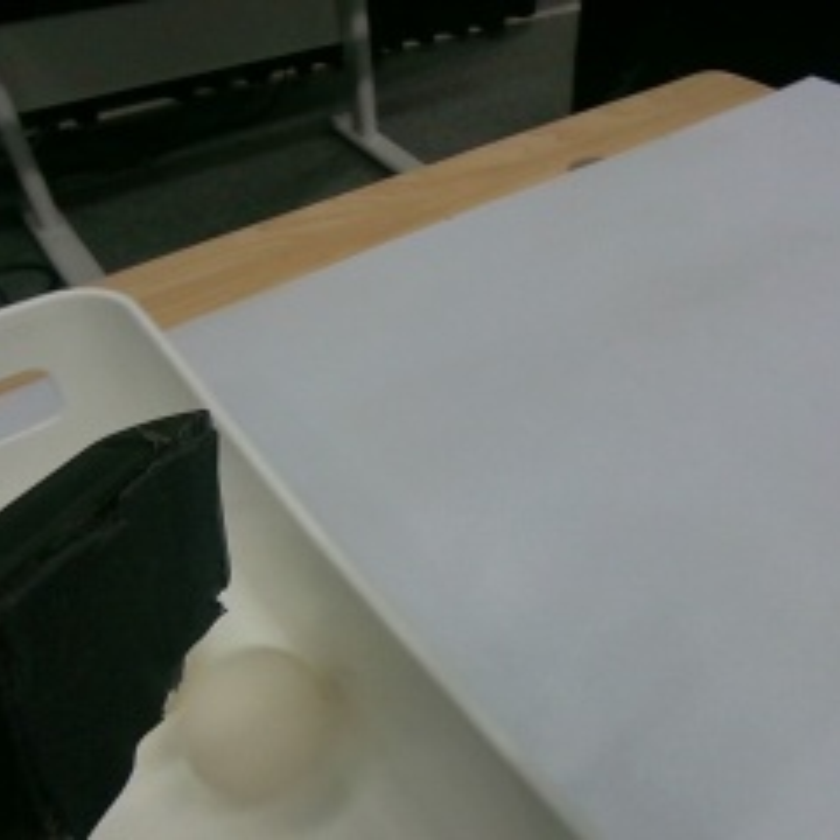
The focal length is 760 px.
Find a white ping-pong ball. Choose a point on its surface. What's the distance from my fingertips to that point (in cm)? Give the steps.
Where the fingertips would meet: pixel (576, 472), depth ≈ 11.4 cm
White ping-pong ball: pixel (250, 701), depth ≈ 22.5 cm
Ahead = object depth − fingertip depth = 22.5 − 11.4 = 11.1 cm
Right of the fingertips ≈ -8.7 cm
Down from the fingertips ≈ 7.6 cm
Distance = √(ahead² + right² + down²) = √(11.1² + (-8.7)² + 7.6²) = 16.0 cm
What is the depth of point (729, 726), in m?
0.240
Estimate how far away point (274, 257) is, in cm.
45.9
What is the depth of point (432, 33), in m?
2.464
